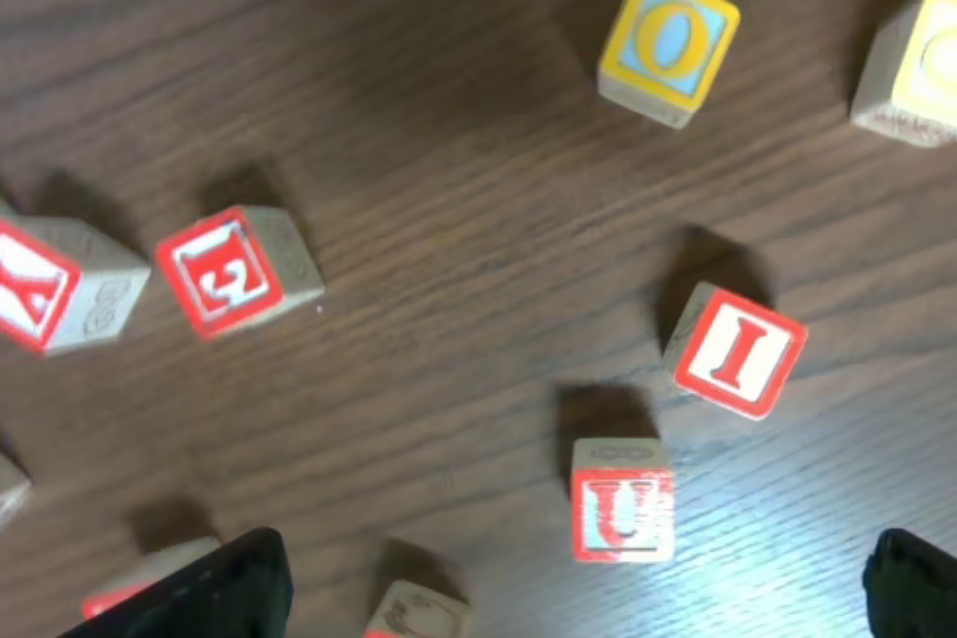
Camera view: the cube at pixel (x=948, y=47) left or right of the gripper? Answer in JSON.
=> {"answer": "right"}
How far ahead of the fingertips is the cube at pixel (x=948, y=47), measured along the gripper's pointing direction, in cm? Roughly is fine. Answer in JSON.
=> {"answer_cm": 11}
